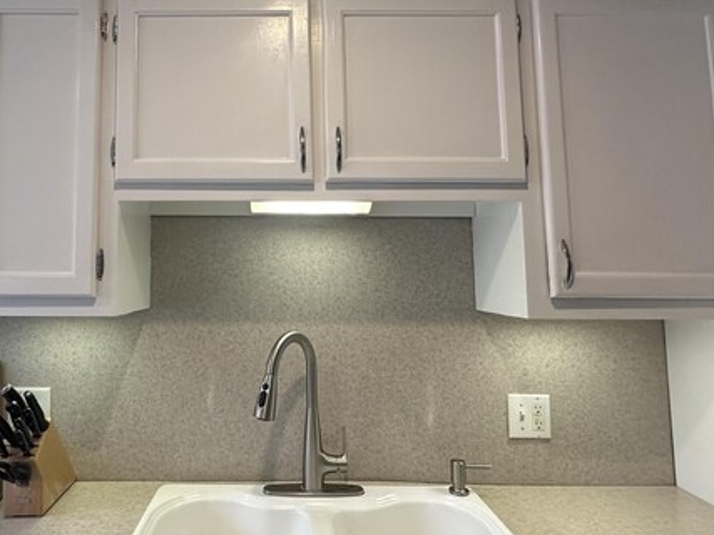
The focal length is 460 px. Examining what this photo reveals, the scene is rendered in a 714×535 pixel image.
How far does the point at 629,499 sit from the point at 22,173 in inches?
68.4

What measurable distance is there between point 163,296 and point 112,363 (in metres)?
0.24

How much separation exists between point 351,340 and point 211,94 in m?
0.75

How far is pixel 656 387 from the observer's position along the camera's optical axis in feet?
4.70

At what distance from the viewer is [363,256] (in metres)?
1.39

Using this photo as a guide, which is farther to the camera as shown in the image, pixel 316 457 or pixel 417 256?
pixel 417 256

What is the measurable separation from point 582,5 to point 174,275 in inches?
48.8

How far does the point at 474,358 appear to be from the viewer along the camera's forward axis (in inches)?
54.4

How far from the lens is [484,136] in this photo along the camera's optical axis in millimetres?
1164

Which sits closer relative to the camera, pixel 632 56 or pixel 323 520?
pixel 323 520

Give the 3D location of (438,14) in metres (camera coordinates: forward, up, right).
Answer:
(1.20, 0.59, 0.18)

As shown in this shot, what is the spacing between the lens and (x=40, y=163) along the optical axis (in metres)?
1.02

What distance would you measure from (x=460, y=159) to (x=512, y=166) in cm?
12

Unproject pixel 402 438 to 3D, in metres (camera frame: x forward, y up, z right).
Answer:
(1.32, -0.50, 0.12)

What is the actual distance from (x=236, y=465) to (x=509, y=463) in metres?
0.78

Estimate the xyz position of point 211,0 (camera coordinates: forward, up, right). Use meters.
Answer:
(1.14, 0.63, -0.36)

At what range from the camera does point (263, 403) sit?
1.06 m

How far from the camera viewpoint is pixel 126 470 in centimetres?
120

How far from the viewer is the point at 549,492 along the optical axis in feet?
4.27

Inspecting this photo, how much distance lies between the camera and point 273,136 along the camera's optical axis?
1.09 m

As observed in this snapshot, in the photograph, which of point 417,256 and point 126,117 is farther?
point 417,256
